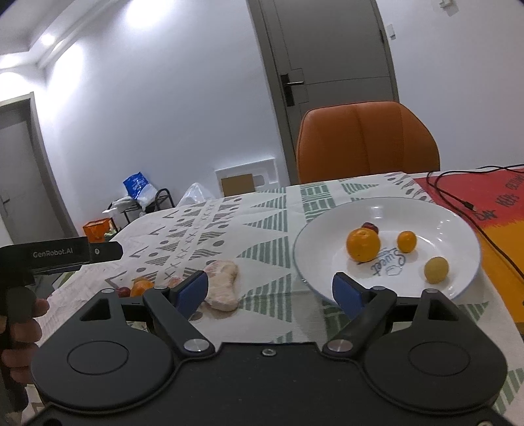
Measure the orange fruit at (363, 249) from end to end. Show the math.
Real size ~ 3.8 cm
Opposite edges: (363, 227), (363, 262)
Size in pixels = 262 - 227 = 35 px
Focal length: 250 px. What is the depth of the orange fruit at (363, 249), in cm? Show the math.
Depth = focal length * real size / size in pixels = 250 * 3.8 / 35 = 27.1 cm
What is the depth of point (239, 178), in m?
1.776
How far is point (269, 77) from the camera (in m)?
1.478
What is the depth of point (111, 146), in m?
1.823
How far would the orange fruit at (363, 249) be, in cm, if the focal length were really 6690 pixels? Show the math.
Depth = focal length * real size / size in pixels = 6690 * 3.8 / 35 = 726.3 cm
